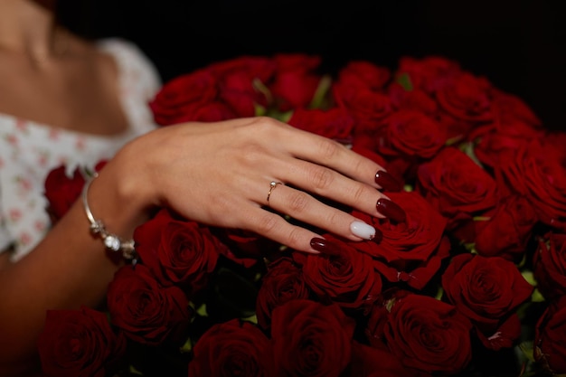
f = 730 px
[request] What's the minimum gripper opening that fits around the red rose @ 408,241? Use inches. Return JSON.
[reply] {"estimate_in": 2.3}
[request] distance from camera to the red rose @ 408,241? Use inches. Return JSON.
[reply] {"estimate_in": 16.9}
